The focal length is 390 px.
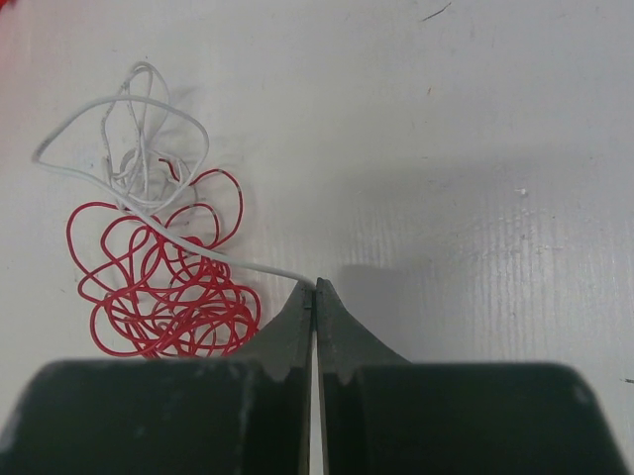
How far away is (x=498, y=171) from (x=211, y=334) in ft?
0.522

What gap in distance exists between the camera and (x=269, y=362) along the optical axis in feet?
0.246

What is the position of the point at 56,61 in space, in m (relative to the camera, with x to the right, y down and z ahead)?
(-0.165, -0.115, 0.242)

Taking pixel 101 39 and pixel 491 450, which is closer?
pixel 491 450

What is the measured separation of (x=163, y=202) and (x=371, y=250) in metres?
0.115

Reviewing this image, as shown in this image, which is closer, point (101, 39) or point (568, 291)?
point (568, 291)

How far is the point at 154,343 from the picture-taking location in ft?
0.672

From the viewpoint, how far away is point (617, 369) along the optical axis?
151 mm

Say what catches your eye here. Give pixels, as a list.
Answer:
- white strand (253, 267)

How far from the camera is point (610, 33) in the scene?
155 millimetres

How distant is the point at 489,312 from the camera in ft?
0.543

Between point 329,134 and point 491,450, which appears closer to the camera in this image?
point 491,450

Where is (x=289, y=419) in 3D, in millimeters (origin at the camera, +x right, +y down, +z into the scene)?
(-4, 23, 50)

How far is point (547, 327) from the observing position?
0.159 m

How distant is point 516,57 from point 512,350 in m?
0.126

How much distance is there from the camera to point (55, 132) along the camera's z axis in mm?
239

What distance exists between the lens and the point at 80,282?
0.230 m

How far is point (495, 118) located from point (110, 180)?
0.681 ft
